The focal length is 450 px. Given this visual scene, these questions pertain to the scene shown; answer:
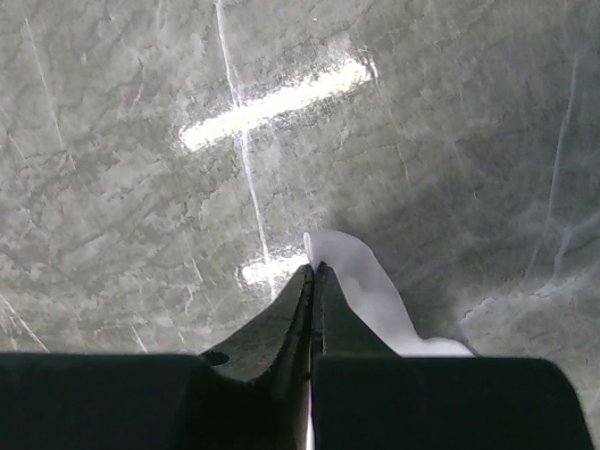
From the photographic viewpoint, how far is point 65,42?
0.513ft

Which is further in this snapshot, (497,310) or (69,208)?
(69,208)

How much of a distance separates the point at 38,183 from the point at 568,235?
0.650ft

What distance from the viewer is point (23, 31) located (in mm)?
160

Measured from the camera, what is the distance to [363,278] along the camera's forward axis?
15.2 cm

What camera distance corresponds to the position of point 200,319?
0.627 feet

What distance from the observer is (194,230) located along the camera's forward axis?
172mm

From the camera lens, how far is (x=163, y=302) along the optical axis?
0.639 ft

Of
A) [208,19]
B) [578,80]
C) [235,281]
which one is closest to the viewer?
[578,80]

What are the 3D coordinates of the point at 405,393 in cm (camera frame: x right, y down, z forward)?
(0.8, 1.2, 3.1)

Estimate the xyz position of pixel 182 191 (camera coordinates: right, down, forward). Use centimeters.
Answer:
(-4.3, -1.2, 16.6)

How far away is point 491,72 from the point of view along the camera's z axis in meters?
0.11

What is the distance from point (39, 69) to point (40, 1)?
23 mm

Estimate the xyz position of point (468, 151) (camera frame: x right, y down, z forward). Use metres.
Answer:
(0.048, -0.021, 0.124)

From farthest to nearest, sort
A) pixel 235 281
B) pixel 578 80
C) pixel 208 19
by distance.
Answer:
pixel 235 281 → pixel 208 19 → pixel 578 80

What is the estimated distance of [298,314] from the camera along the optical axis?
0.10 m

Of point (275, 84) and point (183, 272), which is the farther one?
point (183, 272)

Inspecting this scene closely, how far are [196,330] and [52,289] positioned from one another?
0.250 feet

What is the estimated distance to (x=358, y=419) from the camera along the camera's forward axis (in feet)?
0.10

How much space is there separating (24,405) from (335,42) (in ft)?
0.38

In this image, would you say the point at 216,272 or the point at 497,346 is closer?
the point at 497,346

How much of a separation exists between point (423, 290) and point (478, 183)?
4.2cm

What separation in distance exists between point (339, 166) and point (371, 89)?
0.03 metres
